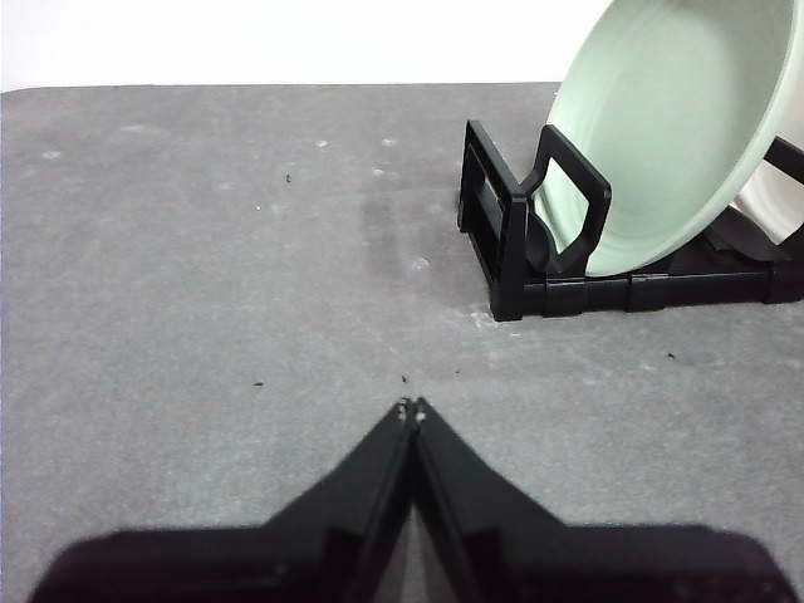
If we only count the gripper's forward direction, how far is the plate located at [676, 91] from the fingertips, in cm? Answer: 24.2 centimetres
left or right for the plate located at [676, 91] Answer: Right
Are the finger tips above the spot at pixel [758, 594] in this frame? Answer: Yes
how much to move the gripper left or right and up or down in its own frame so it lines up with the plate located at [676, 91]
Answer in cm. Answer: Right by 15.5 centimetres and up by 7.0 centimetres
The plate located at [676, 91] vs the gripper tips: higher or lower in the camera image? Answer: Higher
